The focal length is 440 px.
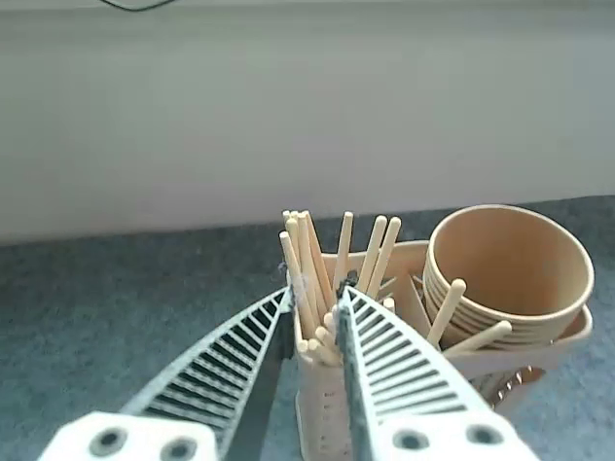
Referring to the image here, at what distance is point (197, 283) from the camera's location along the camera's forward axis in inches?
17.45

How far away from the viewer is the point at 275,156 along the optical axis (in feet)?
1.45

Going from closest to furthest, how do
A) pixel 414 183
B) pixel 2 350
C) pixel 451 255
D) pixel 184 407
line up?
1. pixel 184 407
2. pixel 451 255
3. pixel 2 350
4. pixel 414 183

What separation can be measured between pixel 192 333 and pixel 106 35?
0.26 meters

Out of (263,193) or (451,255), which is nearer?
(451,255)

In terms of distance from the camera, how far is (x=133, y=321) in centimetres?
41.0

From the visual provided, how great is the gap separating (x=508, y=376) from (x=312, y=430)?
11.5 cm

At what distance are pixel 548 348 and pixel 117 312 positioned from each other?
36.1 centimetres

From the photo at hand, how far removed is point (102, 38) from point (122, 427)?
1.161 feet

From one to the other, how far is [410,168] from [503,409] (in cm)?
27.0

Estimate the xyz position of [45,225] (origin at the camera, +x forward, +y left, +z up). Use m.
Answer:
(0.473, 0.281, 0.006)

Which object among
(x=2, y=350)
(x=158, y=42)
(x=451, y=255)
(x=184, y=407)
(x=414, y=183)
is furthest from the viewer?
(x=414, y=183)

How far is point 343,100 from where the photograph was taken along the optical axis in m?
0.41

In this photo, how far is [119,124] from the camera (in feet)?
1.31

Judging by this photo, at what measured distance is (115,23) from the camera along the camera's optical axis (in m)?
0.34

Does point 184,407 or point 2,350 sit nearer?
point 184,407

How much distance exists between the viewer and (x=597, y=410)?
1.122 feet

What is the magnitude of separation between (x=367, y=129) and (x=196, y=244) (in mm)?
221

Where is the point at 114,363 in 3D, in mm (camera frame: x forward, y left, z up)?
(377, 165, -113)

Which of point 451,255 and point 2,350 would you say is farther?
point 2,350

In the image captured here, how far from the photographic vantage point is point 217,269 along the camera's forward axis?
0.46m

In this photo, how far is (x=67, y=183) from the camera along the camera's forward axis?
1.437 feet

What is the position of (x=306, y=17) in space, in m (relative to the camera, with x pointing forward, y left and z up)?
(0.353, 0.001, 0.171)
